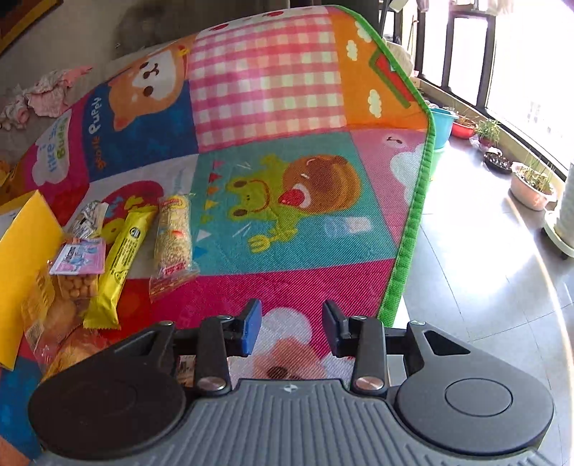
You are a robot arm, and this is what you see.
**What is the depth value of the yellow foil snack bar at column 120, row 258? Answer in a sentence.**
The camera sees the yellow foil snack bar at column 120, row 258 at a depth of 19.8 cm.

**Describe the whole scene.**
A colorful patchwork-patterned cloth with cartoon animals and a green edge covers a surface, with several snack-like packets and part of a yellow box on the left. Black gripper jaws reach in from the bottom. Potted plants stand on the tiled floor at the right, near a bright window or doorway.

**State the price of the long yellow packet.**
Can't tell from the photo.

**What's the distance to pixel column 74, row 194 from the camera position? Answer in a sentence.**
From the look of it, pixel column 74, row 194 is 32.6 cm from the camera.

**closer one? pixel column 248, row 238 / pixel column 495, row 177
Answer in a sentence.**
In the comparison between pixel column 248, row 238 and pixel column 495, row 177, the closer to the camera is pixel column 248, row 238.

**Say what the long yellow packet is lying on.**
It is lying on a colorful patchwork-patterned cloth or mat.

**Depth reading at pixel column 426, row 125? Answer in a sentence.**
Looking through the camera, pixel column 426, row 125 is about 31.6 cm away.

